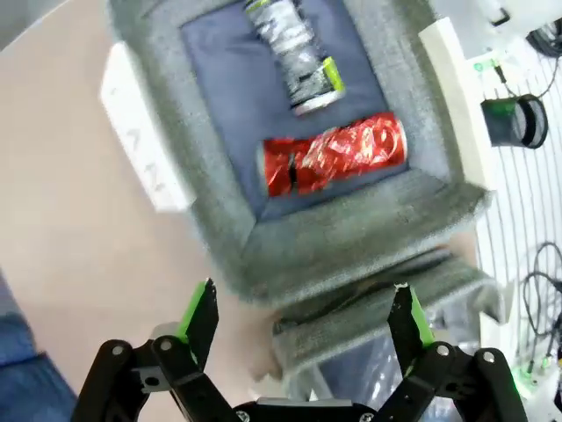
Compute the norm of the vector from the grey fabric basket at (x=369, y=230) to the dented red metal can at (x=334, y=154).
About 7.6cm
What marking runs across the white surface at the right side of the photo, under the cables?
Thin parallel lines
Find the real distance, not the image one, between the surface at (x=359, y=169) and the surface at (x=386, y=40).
About 12.5cm
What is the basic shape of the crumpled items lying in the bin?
Cylindrical
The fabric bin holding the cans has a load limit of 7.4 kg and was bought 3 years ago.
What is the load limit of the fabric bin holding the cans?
7.4 kg
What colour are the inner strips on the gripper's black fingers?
Green
